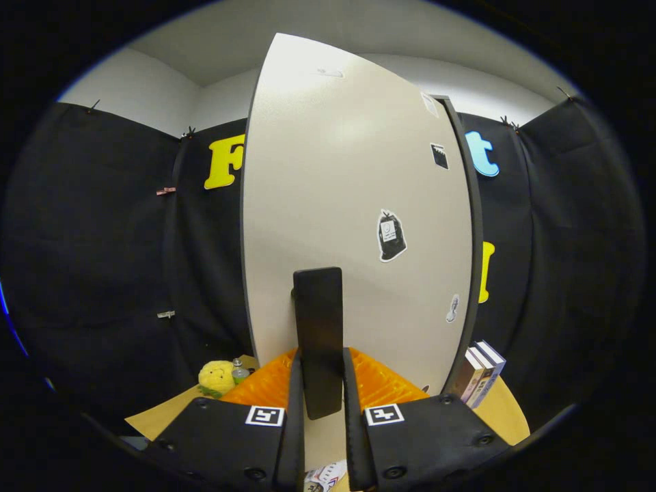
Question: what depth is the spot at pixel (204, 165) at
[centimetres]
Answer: 90.7 centimetres

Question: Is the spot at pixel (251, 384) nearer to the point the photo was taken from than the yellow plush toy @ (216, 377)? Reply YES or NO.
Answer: YES

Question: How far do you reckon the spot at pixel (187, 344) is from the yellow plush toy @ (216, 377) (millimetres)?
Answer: 454 millimetres

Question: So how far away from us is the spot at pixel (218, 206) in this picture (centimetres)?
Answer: 89.2 centimetres

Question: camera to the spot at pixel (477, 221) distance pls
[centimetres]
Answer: 30.6 centimetres

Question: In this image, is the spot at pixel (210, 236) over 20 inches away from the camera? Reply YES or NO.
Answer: YES

